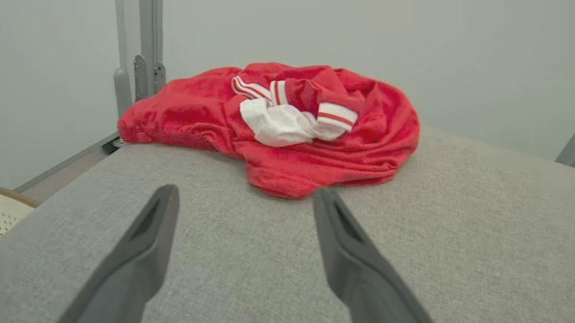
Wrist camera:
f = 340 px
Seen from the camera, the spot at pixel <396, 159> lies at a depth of 347 mm.
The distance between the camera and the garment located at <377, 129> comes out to 343 mm.
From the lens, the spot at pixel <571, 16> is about 669 mm away.
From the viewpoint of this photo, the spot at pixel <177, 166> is 320 mm away.
